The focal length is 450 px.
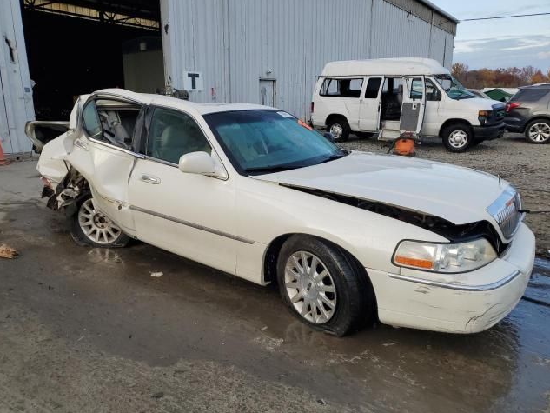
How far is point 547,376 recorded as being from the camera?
269 cm

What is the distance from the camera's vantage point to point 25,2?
1939cm

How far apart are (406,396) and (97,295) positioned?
254 cm

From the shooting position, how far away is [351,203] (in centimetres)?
297

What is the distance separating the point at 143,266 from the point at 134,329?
1201mm

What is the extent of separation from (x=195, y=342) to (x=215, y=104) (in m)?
2.23

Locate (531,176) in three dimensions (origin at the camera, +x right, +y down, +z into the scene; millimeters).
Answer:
(4851, -559, 8442)

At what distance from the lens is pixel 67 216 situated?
4.85 m

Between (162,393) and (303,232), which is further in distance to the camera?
(303,232)

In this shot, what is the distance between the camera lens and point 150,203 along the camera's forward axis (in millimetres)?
3847

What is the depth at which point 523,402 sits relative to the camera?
8.08ft

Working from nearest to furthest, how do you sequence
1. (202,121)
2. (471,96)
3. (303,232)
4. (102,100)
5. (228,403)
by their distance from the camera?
(228,403), (303,232), (202,121), (102,100), (471,96)

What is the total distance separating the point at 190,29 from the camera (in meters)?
12.5

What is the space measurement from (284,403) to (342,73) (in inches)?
488

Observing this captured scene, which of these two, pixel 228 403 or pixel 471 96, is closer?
pixel 228 403

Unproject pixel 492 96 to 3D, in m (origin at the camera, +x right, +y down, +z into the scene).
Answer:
(13.20, -6.66, 27.10)

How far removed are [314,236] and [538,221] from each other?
13.0 ft

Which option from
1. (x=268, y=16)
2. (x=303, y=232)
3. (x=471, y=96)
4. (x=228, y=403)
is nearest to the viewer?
(x=228, y=403)

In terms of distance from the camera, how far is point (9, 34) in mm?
10045

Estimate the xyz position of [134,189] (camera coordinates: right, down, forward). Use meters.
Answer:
(-1.26, -0.16, 3.98)

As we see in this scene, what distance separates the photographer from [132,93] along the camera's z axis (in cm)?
449

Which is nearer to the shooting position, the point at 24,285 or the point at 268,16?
the point at 24,285

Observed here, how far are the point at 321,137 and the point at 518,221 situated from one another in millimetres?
1940
